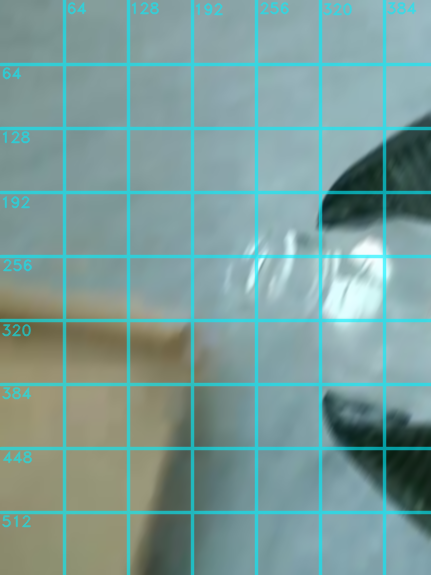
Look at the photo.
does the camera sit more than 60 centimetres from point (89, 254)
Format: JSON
{"result": false}

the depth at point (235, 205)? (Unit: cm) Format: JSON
{"result_cm": 26.4}

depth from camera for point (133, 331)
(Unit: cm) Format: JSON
{"result_cm": 22.5}

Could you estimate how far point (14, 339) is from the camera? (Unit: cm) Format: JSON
{"result_cm": 25.1}

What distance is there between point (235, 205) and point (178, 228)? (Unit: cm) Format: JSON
{"result_cm": 3.1}

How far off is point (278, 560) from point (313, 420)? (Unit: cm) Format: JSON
{"result_cm": 6.0}

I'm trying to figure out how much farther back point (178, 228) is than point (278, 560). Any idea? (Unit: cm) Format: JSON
{"result_cm": 4.4}

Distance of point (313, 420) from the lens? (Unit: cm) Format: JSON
{"result_cm": 23.3}

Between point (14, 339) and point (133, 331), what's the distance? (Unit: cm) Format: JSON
{"result_cm": 6.5}

